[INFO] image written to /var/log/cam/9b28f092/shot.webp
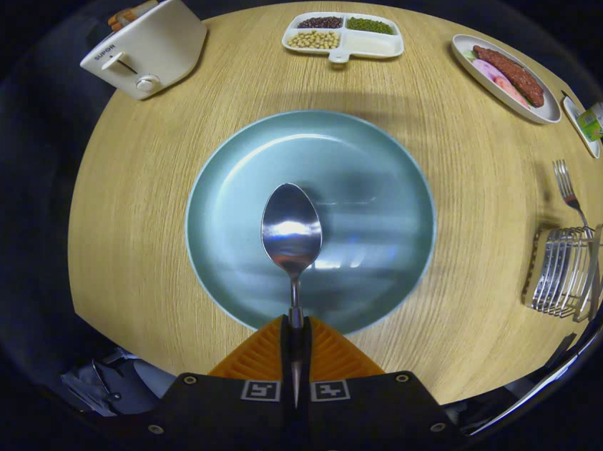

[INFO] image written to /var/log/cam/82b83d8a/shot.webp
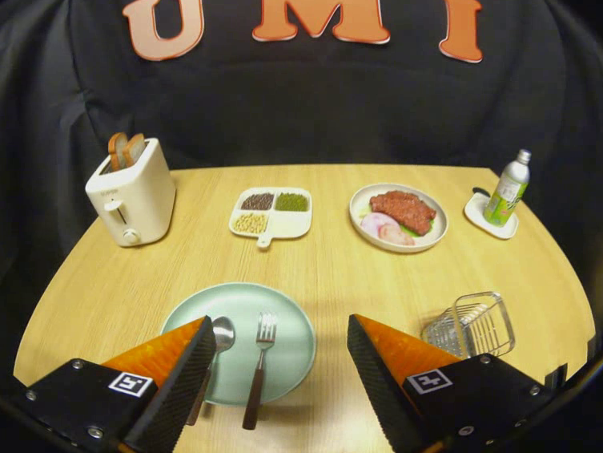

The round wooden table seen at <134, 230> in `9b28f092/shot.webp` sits 23.3 cm from the camera.
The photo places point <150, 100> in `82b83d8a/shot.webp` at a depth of 62.4 cm.
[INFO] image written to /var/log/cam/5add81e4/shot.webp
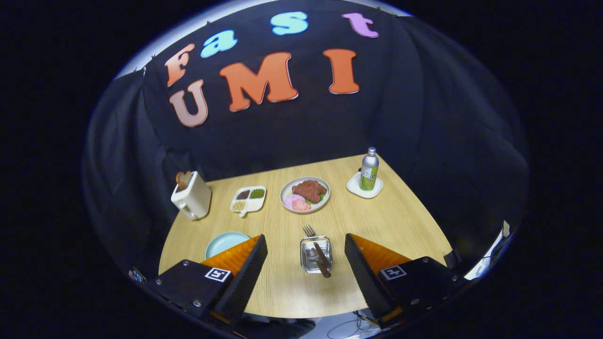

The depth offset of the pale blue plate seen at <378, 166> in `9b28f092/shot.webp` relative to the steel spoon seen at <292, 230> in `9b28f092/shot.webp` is 2.4 cm.
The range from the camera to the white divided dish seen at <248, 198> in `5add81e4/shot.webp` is 64.3 cm.
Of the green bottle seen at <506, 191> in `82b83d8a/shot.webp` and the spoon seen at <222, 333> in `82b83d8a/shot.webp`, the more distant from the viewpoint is the green bottle.
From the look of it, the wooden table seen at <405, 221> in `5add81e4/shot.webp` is 41.1 cm from the camera.
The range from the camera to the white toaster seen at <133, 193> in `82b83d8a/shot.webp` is 37.7 cm.
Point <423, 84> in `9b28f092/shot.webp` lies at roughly 19.7 cm from the camera.
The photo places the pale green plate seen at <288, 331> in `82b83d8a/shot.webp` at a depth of 32.3 cm.
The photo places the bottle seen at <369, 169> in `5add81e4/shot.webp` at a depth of 50.4 cm.
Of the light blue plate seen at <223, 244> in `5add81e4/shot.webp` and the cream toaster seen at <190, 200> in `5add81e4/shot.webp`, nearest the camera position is the light blue plate.
